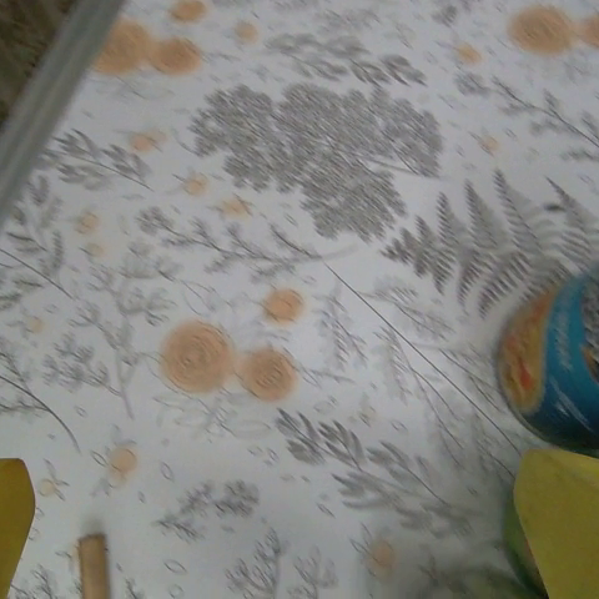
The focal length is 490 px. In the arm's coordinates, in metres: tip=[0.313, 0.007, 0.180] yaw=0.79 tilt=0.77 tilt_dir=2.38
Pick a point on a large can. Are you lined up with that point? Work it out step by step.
Large can: at (577, 350)
Going straight down, the gripper lands at: (278, 468)
Gap right in the picture ≈ 0.117 m
Gap up in the picture ≈ 0.043 m
Picture right, in the arm's axes = (cos(yaw), sin(yaw)) = (cos(0.79), sin(0.79)) = (0.704, 0.710)
Picture up, in the arm's axes = (-sin(yaw), cos(yaw)) = (-0.710, 0.704)
Move = gap right × picture right + gap up × picture up = 0.117 × (0.704, 0.710) + 0.043 × (-0.710, 0.704) = (0.052, 0.113) m
Goal = tip + move = (0.313, 0.007) + (0.052, 0.113) = (0.365, 0.120) m
Distance to move = √(0.052² + 0.113²) = 0.124 m
Lined up (within 0.02 m)? 0.124 ≥ 0.02, so no
